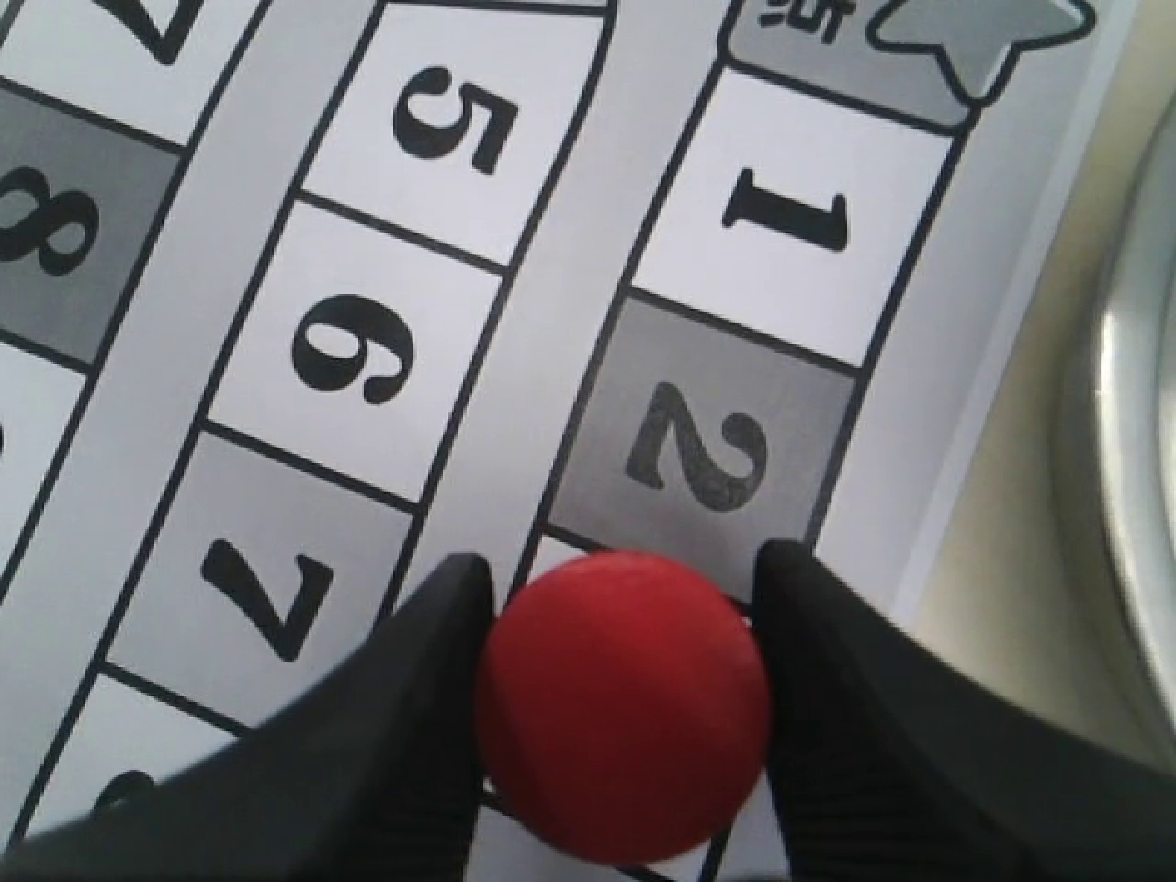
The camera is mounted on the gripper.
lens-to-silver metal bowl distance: 11.2 centimetres
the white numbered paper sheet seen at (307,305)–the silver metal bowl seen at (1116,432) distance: 13.4 centimetres
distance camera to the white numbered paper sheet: 17.2 centimetres
